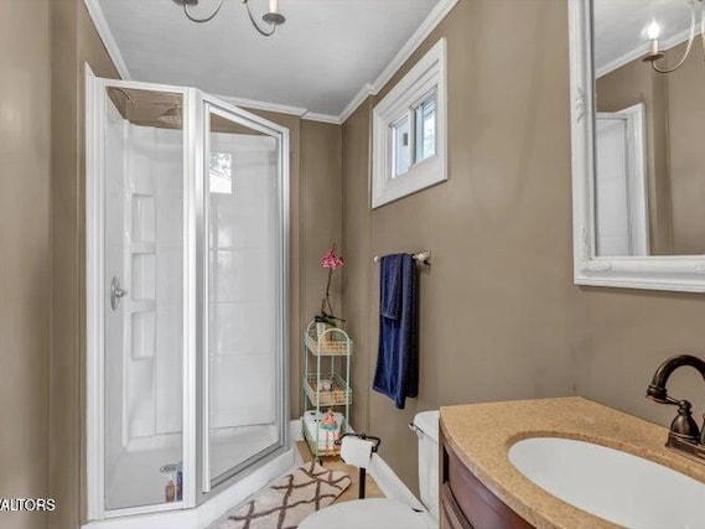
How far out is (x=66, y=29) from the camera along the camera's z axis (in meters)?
1.57

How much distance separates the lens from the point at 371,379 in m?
2.59

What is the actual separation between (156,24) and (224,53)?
1.25 ft

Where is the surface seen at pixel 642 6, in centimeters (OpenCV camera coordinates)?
(67, -60, 94)

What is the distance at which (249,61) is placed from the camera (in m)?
2.29

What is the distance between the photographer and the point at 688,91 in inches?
33.3

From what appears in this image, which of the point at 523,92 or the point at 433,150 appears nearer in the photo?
the point at 523,92

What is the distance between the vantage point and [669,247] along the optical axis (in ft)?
2.84

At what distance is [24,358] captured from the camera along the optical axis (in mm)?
1352

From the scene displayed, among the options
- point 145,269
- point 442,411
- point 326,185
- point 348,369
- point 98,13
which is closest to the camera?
point 442,411

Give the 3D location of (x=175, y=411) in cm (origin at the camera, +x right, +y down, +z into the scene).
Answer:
(-94, 78, 205)

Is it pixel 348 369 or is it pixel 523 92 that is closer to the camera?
pixel 523 92

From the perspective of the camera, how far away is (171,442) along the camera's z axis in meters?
2.05

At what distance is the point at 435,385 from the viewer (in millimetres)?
1861

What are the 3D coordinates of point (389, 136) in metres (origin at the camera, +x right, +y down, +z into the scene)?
(0.23, -0.81, 2.52)

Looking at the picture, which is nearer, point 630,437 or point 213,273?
point 630,437

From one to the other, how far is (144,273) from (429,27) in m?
2.02

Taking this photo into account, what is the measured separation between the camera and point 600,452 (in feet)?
2.68

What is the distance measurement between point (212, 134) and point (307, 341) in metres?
1.55

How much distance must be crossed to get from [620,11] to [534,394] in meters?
1.08

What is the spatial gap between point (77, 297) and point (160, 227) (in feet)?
2.25

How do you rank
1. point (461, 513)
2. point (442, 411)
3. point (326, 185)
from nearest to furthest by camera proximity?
1. point (461, 513)
2. point (442, 411)
3. point (326, 185)

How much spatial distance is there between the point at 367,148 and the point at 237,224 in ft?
3.37
